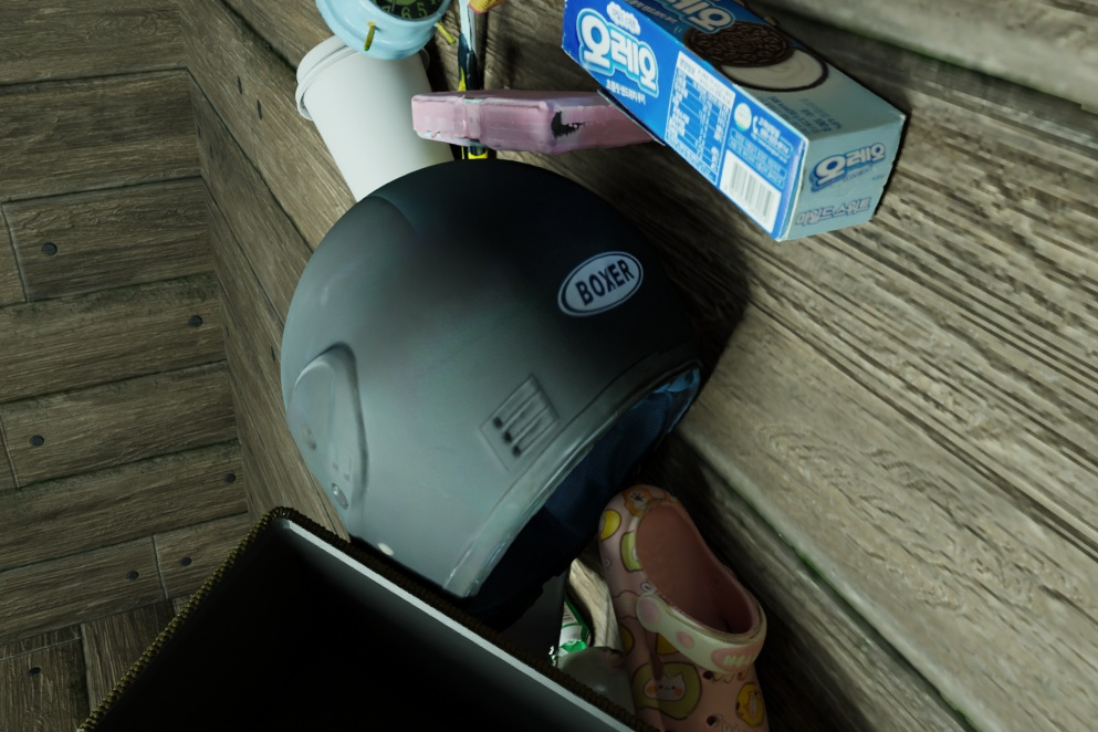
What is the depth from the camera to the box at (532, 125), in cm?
68.9
